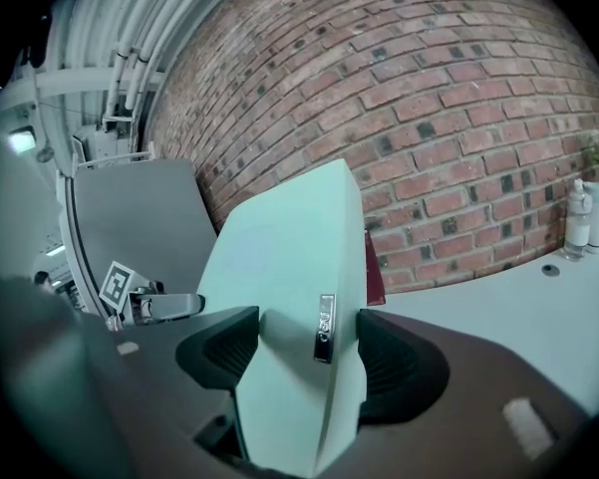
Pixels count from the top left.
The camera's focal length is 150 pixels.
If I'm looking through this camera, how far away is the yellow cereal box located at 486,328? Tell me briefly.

I don't see a yellow cereal box.

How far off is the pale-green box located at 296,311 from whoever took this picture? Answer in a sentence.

The pale-green box located at 296,311 is at a depth of 3.4 inches.

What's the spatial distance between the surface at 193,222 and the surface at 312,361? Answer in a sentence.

In the real scene, the surface at 193,222 and the surface at 312,361 are separated by 25.9 inches, point to point.

